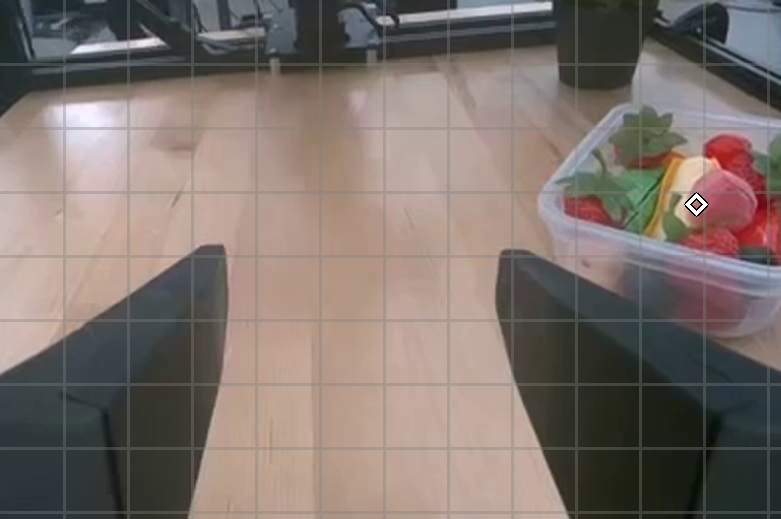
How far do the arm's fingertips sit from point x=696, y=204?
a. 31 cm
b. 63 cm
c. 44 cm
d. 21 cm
a
